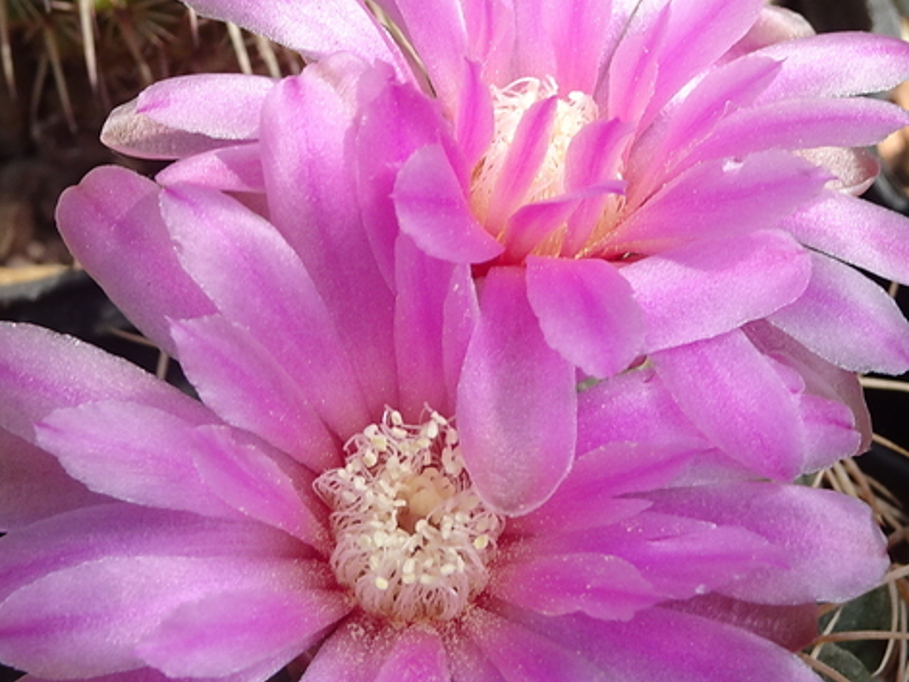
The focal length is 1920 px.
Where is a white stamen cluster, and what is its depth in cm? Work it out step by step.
Location: (408, 520)
Endpoints: (386, 412), (431, 619)
Span in the image = √((431 - 386)² + (619 - 412)²) = 212 px
Real span ≈ 1.5 cm
Distance from the camera = focal length · real span / span in the image = 1920 · 1.5 / 212 = 13.6 cm
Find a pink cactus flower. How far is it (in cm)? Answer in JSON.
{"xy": [375, 574], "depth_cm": 13.4}
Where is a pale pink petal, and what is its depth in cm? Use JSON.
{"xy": [89, 547], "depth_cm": 12.7}
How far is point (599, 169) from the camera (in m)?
0.127
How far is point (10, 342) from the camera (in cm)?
13.0
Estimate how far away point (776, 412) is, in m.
0.121
